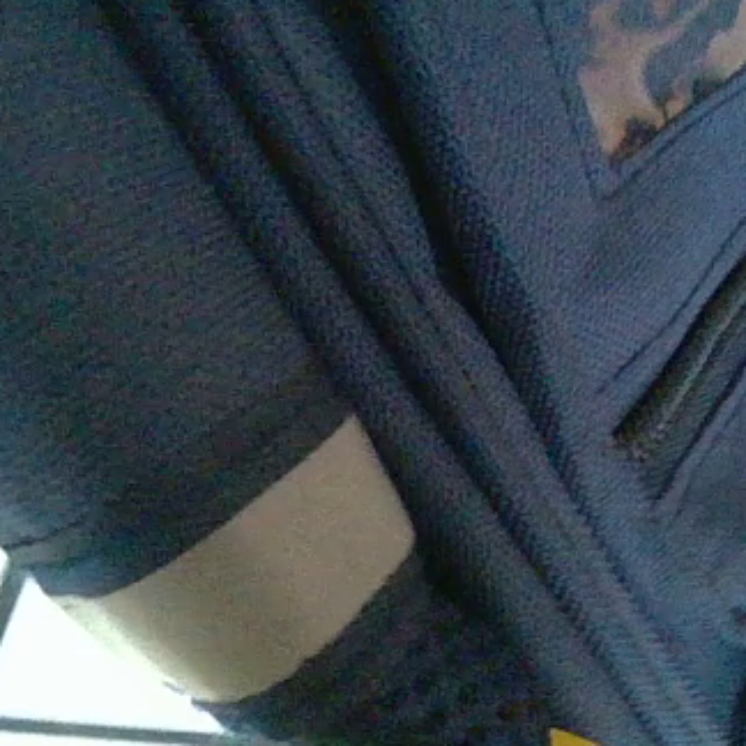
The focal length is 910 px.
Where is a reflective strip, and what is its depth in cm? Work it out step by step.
Position in the image: (229, 620)
Edges: (219, 529), (300, 660)
Size in the image = sqrt((300 - 219)**2 + (660 - 529)**2) = 154 px
Actual size ~ 1.1 cm
Depth = focal length * actual size / size in the image = 910 * 1.1 / 154 = 6.5 cm
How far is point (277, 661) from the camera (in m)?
0.065
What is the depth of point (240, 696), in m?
0.065
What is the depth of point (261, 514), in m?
0.063
